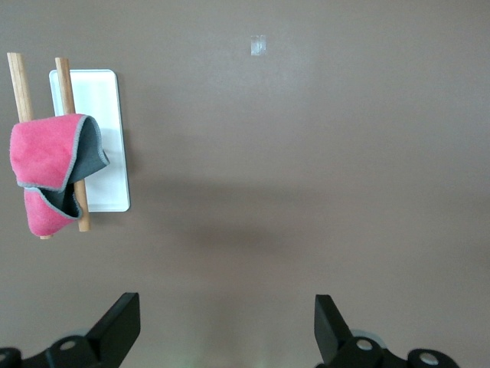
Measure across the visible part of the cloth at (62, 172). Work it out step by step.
True size ≈ 13.8 cm
Edges: (47, 119), (76, 219)
Apparent size = √((76 − 47)² + (219 − 119)²) = 104 px
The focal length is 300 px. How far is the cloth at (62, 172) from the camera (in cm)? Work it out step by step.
Depth = focal length × true size / apparent size = 300 × 13.8 / 104 = 39.8 cm
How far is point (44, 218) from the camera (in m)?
0.382
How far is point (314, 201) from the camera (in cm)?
54.0
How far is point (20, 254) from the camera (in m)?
0.556
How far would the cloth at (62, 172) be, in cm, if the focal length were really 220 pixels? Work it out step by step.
Depth = focal length × true size / apparent size = 220 × 13.8 / 104 = 29.2 cm
